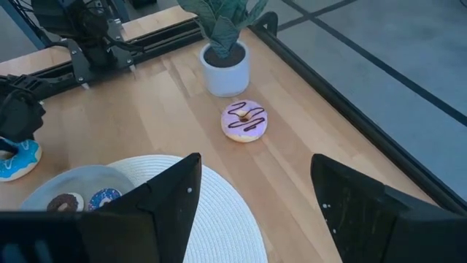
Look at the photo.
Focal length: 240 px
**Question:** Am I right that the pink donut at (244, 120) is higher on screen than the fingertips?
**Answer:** Yes

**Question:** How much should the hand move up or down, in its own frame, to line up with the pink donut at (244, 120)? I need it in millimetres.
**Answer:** Down by 74 millimetres

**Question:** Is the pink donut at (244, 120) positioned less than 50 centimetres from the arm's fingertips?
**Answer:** Yes

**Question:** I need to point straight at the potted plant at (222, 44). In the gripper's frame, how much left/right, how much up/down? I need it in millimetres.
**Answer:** Left by 31 millimetres, up by 52 millimetres

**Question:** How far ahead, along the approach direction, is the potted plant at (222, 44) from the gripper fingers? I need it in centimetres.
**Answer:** About 34.5 centimetres

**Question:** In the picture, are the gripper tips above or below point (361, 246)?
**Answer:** Above

